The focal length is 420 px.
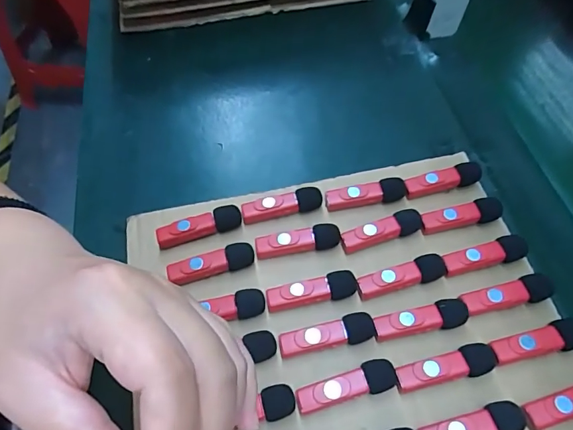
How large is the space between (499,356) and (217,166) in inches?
10.44

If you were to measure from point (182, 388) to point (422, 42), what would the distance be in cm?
44.3

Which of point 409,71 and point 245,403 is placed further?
point 409,71

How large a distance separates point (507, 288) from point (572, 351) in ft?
0.179

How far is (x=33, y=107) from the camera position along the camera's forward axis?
1418 millimetres

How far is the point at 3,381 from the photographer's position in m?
0.150

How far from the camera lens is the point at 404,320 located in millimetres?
286

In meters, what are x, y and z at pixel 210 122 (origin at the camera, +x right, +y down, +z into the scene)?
(-0.075, -0.091, 0.414)

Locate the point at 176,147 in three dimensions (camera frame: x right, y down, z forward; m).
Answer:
(-0.103, -0.063, 0.394)

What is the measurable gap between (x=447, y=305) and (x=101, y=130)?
0.339 metres

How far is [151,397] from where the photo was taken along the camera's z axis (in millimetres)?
129

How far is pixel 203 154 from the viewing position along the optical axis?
0.389m

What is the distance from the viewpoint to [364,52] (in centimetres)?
46.4

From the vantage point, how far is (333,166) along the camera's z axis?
0.375m

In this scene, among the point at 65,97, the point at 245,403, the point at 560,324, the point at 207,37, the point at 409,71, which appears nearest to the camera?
the point at 245,403

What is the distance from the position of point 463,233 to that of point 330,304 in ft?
0.405

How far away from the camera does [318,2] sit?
500 millimetres

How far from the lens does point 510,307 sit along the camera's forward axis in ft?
0.988

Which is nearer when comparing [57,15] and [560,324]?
[560,324]

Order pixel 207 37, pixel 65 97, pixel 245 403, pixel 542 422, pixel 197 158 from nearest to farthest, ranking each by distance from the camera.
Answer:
pixel 245 403, pixel 542 422, pixel 197 158, pixel 207 37, pixel 65 97

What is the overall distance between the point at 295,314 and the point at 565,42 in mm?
633

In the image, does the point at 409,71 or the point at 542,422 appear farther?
the point at 409,71

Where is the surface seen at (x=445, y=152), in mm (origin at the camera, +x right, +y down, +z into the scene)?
(144, -57, 381)
